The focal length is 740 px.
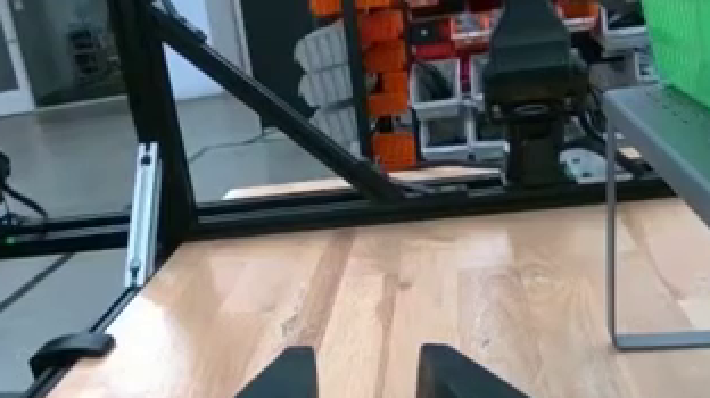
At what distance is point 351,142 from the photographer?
8.587 feet

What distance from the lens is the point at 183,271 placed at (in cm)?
66.2

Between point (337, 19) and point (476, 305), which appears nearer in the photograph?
point (476, 305)

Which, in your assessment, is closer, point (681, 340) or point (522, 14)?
point (681, 340)

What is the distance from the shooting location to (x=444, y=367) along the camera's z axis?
0.10 m

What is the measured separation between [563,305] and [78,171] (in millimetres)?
3364

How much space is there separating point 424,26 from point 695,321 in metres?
2.08

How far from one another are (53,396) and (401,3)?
6.971 ft

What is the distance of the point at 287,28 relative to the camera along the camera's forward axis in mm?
3535

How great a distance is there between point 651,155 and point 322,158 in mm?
422

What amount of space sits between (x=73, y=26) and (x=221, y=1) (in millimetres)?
1000

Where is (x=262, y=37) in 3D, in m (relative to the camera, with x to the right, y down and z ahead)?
(-0.453, -0.774, 3.582)

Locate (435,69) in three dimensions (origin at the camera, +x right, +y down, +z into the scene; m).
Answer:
(0.259, -0.424, 2.501)

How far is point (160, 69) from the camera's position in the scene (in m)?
0.70

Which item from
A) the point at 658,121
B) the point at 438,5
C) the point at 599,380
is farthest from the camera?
the point at 438,5

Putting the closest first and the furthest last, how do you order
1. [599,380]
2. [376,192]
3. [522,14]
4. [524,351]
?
[599,380] → [524,351] → [522,14] → [376,192]

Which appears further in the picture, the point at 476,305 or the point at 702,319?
the point at 476,305

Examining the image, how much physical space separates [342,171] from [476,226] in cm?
13.6

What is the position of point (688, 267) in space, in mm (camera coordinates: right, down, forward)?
(239, 50, 551)

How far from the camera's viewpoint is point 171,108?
2.335ft

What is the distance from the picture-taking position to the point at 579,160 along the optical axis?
73.1 cm

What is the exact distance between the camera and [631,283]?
537 millimetres

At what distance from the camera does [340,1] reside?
2.47 meters
